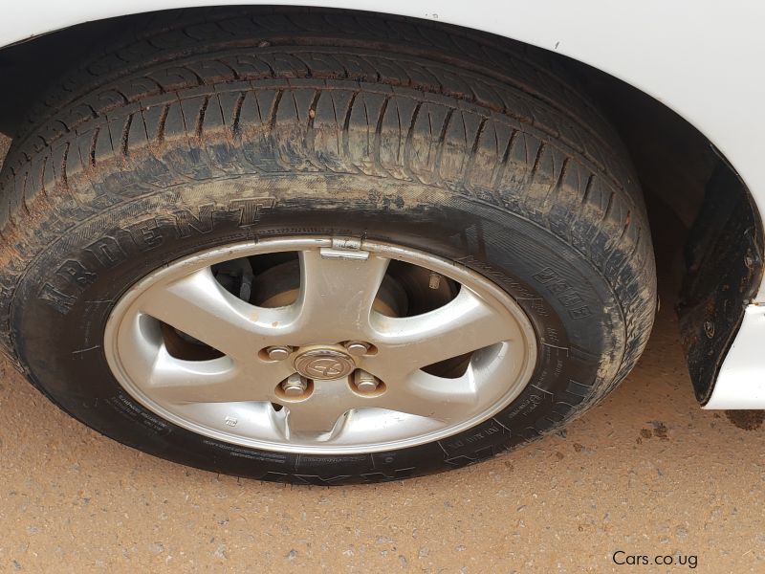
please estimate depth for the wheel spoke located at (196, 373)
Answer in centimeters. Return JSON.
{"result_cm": 109.0}
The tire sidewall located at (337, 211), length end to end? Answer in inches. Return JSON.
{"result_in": 20.1}
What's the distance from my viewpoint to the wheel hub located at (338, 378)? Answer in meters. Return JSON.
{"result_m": 1.095}
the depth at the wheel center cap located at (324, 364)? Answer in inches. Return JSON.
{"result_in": 42.0}
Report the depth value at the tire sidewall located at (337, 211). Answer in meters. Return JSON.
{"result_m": 0.934}
